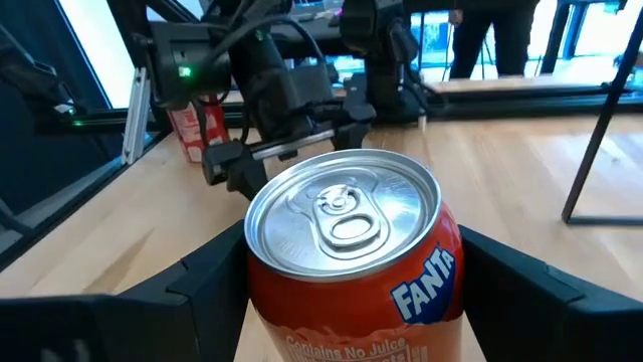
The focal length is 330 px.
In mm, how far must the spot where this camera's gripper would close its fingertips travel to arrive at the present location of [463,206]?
245

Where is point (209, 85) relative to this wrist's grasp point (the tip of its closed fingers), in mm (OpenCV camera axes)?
(-122, -108, 197)

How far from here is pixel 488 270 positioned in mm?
83

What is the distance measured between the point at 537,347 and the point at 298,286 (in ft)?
0.170

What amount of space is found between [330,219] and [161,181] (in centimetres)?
40.4

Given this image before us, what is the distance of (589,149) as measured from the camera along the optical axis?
25.0cm

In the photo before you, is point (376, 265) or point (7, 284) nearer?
point (376, 265)

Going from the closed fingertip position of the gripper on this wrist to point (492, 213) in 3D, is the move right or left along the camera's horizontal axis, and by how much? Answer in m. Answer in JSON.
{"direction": "right", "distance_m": 0.146}

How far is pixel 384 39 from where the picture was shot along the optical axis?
41.6 centimetres

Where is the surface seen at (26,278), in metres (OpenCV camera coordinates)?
(-0.280, 0.090, 0.300)

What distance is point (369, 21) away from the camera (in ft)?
1.320

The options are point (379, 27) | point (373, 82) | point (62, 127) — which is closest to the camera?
point (379, 27)

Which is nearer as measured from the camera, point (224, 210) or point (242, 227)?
point (242, 227)

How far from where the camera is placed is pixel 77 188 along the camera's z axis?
2064mm

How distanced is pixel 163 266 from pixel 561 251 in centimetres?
34.1

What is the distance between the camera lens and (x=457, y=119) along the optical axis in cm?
48.3

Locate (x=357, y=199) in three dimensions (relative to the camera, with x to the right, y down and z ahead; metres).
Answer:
(0.008, 0.005, 0.089)

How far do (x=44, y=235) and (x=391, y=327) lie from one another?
0.429 m

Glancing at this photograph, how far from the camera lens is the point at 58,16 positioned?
188.7 centimetres

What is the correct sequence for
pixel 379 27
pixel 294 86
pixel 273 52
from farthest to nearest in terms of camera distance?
pixel 379 27, pixel 273 52, pixel 294 86

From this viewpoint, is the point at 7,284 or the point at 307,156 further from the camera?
the point at 307,156

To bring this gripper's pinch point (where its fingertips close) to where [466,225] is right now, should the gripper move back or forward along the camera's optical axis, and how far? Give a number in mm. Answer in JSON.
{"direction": "forward", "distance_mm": 190}

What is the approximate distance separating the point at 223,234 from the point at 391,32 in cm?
39.4

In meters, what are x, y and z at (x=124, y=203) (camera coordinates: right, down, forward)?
(-0.245, 0.027, 0.389)

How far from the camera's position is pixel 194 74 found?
29.2 centimetres

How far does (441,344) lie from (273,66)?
292mm

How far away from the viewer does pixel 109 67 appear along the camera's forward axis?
222.0 centimetres
